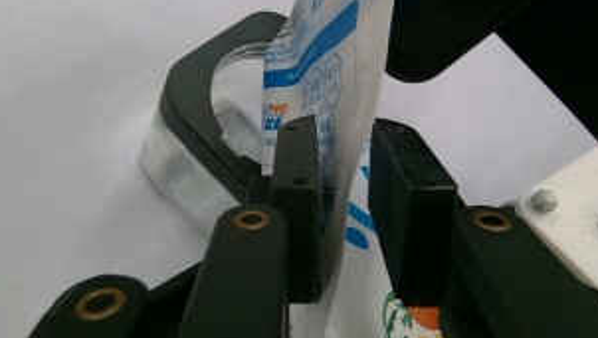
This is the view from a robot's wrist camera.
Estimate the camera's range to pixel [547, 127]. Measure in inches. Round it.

Maybe 15 inches.

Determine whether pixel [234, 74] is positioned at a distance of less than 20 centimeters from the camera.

No

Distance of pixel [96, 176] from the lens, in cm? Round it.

21 centimeters, roughly.

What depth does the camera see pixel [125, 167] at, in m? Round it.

Its depth is about 0.22 meters.

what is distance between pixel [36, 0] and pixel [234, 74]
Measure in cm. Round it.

Roughly 11 centimeters in a straight line.

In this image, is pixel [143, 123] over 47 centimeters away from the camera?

No

